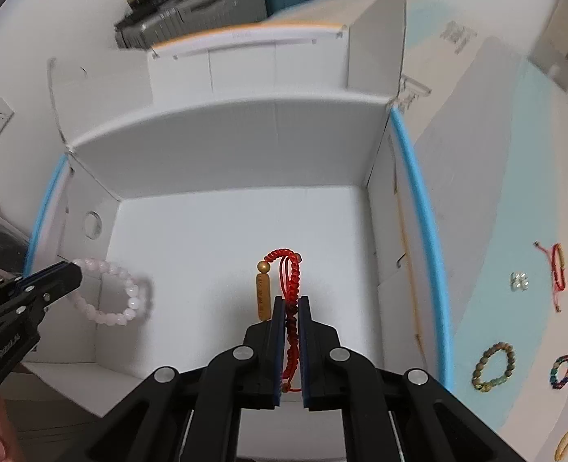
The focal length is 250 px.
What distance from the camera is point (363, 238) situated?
0.246m

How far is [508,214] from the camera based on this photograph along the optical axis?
0.796 ft

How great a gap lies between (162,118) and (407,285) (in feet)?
0.767

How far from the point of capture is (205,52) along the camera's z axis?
32.4cm

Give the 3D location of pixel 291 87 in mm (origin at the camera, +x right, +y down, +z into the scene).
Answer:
(11, -233, 359)

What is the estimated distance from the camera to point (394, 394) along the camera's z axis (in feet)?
0.186

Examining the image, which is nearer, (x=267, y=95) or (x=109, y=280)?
(x=267, y=95)

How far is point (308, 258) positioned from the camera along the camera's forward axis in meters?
0.243

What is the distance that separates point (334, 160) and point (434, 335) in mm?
181

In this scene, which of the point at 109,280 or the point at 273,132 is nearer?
the point at 273,132

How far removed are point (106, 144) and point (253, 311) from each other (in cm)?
22.8

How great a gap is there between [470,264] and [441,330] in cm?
17.5

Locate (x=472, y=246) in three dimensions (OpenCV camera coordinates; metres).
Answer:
(0.217, 0.015, 0.230)

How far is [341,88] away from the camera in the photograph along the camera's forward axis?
35.3 cm

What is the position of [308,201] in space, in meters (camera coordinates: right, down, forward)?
(0.027, -0.032, 0.269)

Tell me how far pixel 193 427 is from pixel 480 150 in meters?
0.447

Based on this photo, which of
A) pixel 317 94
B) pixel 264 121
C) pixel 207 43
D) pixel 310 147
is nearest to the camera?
pixel 317 94

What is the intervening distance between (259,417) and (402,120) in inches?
11.17

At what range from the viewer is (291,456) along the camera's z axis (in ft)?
0.558

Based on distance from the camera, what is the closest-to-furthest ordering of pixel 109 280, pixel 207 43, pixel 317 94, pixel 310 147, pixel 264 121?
pixel 317 94, pixel 264 121, pixel 310 147, pixel 109 280, pixel 207 43

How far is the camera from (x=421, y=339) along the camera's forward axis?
0.122 metres

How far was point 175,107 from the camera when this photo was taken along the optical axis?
0.595 ft
